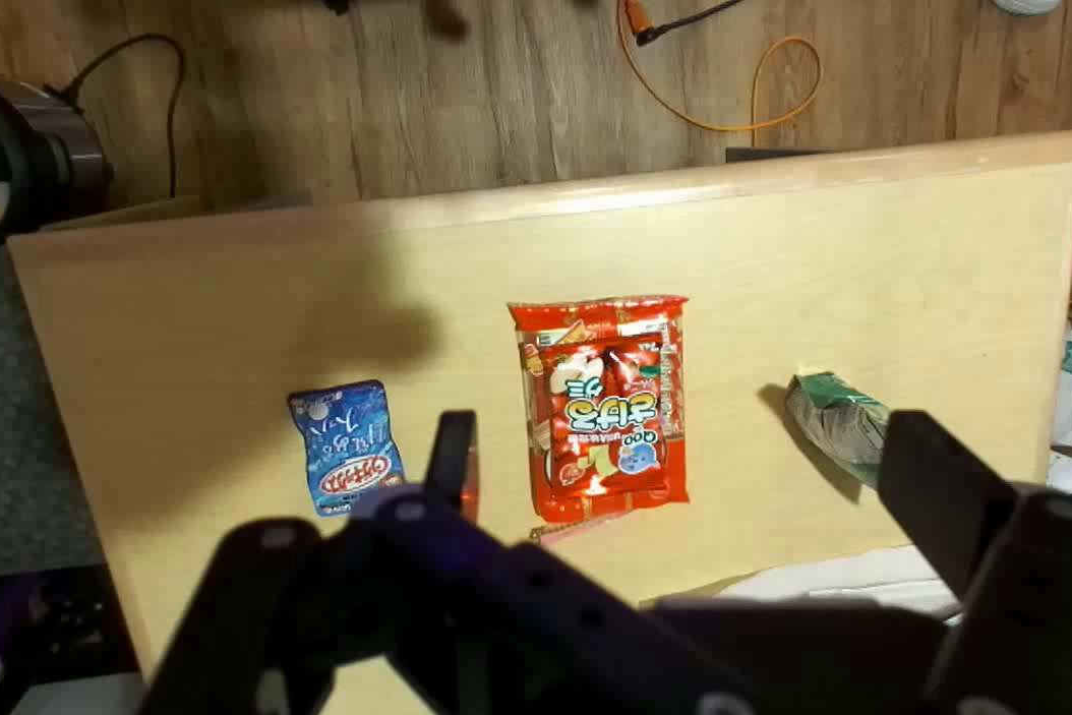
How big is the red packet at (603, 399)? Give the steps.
True size ≈ 19.7 cm
Edge pixels: (597, 300), (610, 514)
Apparent size = sqrt((610 - 597)^2 + (514 - 300)^2) = 214 px
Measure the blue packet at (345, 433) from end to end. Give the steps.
True size ≈ 10.2 cm
Edge pixels: (334, 387), (360, 496)
Apparent size = sqrt((360 - 334)^2 + (496 - 387)^2) = 112 px
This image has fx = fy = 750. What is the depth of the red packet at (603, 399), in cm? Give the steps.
Depth = focal length * true size / apparent size = 750 * 19.7 / 214 = 69.0 cm
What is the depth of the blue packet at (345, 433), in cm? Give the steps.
Depth = focal length * true size / apparent size = 750 * 10.2 / 112 = 68.3 cm
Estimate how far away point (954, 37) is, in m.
1.38
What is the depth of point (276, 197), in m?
1.33
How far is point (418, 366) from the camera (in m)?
0.64
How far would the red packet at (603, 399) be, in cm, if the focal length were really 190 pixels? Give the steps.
Depth = focal length * true size / apparent size = 190 * 19.7 / 214 = 17.5 cm
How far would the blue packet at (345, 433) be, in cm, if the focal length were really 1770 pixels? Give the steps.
Depth = focal length * true size / apparent size = 1770 * 10.2 / 112 = 161.2 cm
